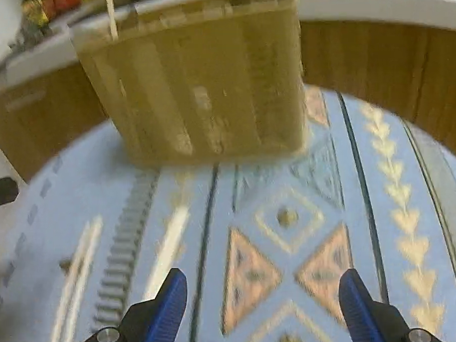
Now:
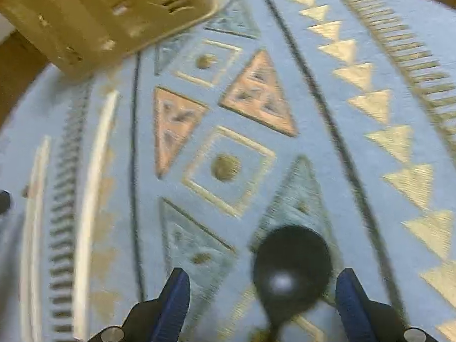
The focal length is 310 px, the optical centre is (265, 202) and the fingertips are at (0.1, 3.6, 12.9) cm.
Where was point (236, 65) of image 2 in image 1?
[317, 235]
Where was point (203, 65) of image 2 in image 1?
[284, 220]
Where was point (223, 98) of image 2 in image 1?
[299, 271]
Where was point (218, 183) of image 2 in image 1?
out of view
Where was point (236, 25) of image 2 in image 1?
[322, 182]
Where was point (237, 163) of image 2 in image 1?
out of view
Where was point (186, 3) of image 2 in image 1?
[278, 136]
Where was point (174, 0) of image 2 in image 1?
[267, 128]
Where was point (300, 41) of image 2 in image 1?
[380, 227]
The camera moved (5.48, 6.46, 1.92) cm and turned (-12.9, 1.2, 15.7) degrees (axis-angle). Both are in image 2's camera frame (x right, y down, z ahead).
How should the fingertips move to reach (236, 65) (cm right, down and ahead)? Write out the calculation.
In image 1: (317, 235)
Lens distortion: too large to triangulate
Depth ≈ 21.5 cm
Right of the camera ≈ -2.2 cm
Down from the camera ≈ -10.2 cm
From the fingertips = (right, down, depth) − fingertips = (-2.2, -10.2, 21.5) − (0.1, 3.6, 12.9) = (-2.3, -13.8, 8.6) cm
Between the fingers? no
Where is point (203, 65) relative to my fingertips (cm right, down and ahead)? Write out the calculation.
In image 1: (284, 220)
Lens distortion: too large to triangulate
Depth ≈ 22.5 cm
Right of the camera ≈ -4.9 cm
Down from the camera ≈ -10.8 cm
From the fingertips = (right, down, depth) − fingertips = (-4.9, -10.8, 22.5) − (0.1, 3.6, 12.9) = (-5.0, -14.4, 9.6) cm
Between the fingers? no
